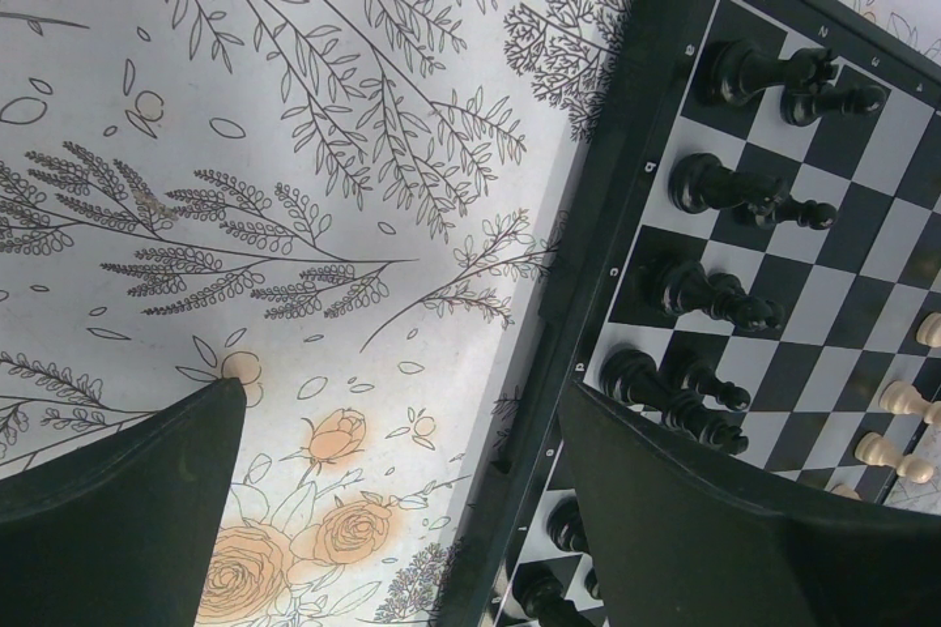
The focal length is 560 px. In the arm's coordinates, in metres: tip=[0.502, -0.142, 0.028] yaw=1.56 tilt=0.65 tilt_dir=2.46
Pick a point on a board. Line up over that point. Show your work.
Board: at (856, 274)
Where the gripper would land: (371, 357)
Offset right in the image ≈ 0.206 m
Offset up in the image ≈ 0.005 m
Image right, in the arm's axes = (cos(yaw), sin(yaw)) = (cos(1.56), sin(1.56)) = (0.011, 1.000)
Image up, in the arm's axes = (-sin(yaw), cos(yaw)) = (-1.000, 0.011)
Move = offset right × image right + offset up × image up = 0.206 × (0.011, 1.000) + 0.005 × (-1.000, 0.011) = (-0.003, 0.206) m
New position = tip + move = (0.502, -0.142) + (-0.003, 0.206) = (0.499, 0.064) m
Length of the move = √((-0.003)² + 0.206²) = 0.206 m
Lined up before moving (within 0.02 m)? 0.206 ≥ 0.02, so no
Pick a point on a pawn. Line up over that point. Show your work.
Pawn: at (874, 451)
Where the gripper would land: (371, 357)
Offset right in the image ≈ 0.267 m
Offset up in the image ≈ -0.097 m
Image right, in the arm's axes = (cos(yaw), sin(yaw)) = (cos(1.56), sin(1.56)) = (0.011, 1.000)
Image up, in the arm's axes = (-sin(yaw), cos(yaw)) = (-1.000, 0.011)
Move = offset right × image right + offset up × image up = 0.267 × (0.011, 1.000) + (-0.097) × (-1.000, 0.011) = (0.100, 0.266) m
New position = tip + move = (0.502, -0.142) + (0.100, 0.266) = (0.602, 0.124) m
Length of the move = √(0.100² + 0.266²) = 0.284 m
Lined up before moving (within 0.02 m)? 0.284 ≥ 0.02, so no
